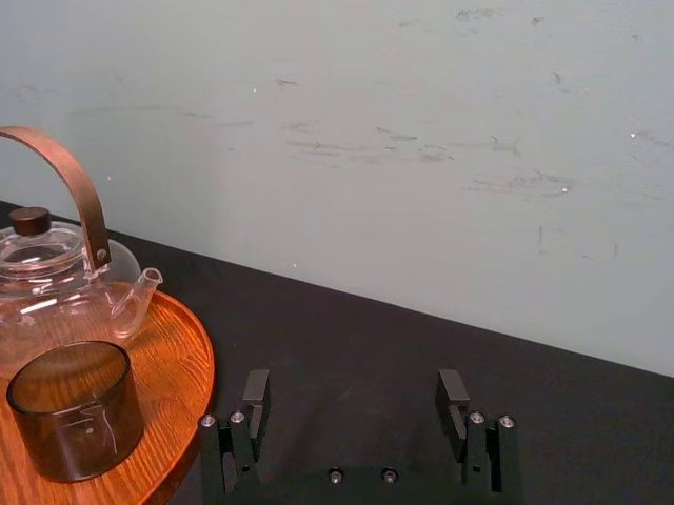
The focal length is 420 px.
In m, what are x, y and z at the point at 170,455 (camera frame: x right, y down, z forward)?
(-0.113, 0.132, 0.276)

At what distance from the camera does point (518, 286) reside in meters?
0.408

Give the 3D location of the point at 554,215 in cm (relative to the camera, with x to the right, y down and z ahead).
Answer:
(19.3, -3.9, 37.0)

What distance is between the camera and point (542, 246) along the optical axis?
0.384m

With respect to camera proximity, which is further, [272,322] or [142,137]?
[142,137]

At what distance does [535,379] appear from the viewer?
1.217 feet

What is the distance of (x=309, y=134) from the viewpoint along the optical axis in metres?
0.429

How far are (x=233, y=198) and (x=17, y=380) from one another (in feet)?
0.969

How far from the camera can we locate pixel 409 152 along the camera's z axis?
0.397 meters

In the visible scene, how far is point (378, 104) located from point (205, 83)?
7.85 inches

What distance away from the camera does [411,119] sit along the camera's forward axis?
0.384 metres

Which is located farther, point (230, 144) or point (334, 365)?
point (230, 144)

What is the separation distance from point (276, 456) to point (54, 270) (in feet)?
0.711

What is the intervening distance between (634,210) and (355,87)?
267 millimetres

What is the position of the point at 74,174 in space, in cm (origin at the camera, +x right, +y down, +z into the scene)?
(-18.7, -6.0, 29.1)

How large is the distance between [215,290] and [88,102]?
11.92 inches

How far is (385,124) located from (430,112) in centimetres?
4.3

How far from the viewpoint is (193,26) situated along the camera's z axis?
431mm

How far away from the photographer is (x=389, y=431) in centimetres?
31.0

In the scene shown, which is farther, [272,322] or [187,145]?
[187,145]

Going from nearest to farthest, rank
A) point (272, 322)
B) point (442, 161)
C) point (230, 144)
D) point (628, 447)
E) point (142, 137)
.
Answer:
point (628, 447) → point (442, 161) → point (272, 322) → point (230, 144) → point (142, 137)

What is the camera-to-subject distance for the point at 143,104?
1.629 ft

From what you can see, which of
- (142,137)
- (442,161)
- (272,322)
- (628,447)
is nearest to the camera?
(628,447)
